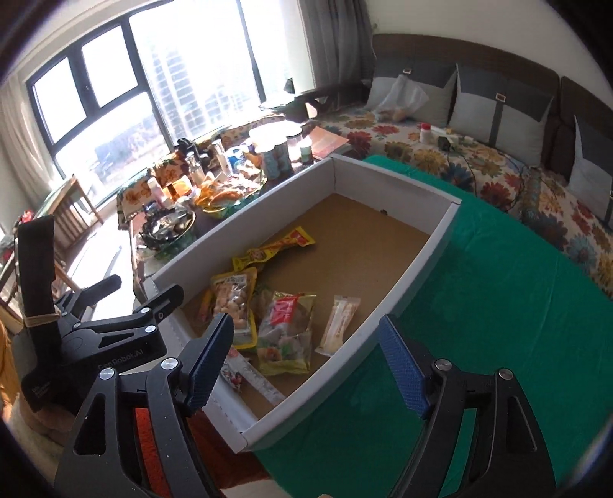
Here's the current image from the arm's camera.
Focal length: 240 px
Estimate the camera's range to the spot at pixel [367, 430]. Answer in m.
About 0.235 meters.

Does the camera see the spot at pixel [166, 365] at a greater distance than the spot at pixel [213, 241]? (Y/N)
N.

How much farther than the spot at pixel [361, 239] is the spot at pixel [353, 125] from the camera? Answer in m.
The spot at pixel [353, 125] sits 0.672 meters further back.

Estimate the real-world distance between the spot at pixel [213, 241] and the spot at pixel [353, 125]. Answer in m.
Around 1.078 meters.

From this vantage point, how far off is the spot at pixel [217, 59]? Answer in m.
The spot at pixel [217, 59] sits about 2.099 meters away.

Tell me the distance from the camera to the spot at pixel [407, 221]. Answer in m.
0.457 meters, roughly.

